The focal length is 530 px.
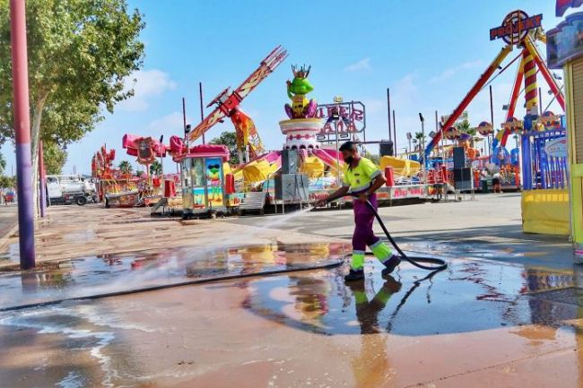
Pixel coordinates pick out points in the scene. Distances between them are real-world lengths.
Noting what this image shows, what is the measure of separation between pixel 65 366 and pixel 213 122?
3227cm

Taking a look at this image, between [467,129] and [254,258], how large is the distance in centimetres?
6918

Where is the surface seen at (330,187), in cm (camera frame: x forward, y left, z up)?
(2673, -199, 32)

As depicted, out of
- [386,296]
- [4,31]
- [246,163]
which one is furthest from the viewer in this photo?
[246,163]

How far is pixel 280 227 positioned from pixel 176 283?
9.10 metres

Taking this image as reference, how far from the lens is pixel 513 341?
407 cm

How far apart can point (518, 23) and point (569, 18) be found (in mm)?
31775

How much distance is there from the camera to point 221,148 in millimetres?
22391

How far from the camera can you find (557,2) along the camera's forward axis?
7359mm

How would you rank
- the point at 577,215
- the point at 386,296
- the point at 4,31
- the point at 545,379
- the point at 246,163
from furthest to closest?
the point at 246,163
the point at 4,31
the point at 577,215
the point at 386,296
the point at 545,379

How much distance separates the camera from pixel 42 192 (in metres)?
30.1

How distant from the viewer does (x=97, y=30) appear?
1903cm

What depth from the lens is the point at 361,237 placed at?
6746 mm

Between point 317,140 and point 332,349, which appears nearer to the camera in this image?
point 332,349

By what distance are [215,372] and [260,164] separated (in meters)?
29.6

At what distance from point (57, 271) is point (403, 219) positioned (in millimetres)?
10969

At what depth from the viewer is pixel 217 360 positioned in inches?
154

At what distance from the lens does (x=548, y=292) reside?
5.64 m

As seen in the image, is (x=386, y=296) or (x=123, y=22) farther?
(x=123, y=22)

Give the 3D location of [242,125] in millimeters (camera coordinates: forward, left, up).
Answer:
(37656, 3504, 4886)

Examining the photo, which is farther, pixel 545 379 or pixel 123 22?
pixel 123 22

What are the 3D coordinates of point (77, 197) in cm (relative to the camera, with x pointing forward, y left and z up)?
(5900, 2403, -40)

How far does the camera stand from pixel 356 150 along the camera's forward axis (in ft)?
22.4
